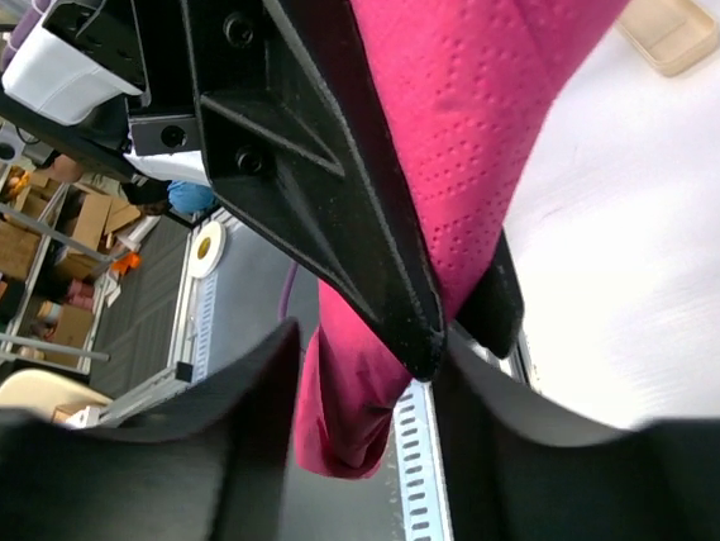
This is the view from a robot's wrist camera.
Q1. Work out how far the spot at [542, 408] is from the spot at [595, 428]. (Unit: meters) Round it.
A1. 0.01

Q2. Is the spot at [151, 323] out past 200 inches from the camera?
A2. nope

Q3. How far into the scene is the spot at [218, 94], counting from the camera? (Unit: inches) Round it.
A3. 4

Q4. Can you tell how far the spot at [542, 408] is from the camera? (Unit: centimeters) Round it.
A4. 8

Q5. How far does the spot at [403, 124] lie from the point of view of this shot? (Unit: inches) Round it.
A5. 3

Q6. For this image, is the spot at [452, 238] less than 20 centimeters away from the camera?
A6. yep

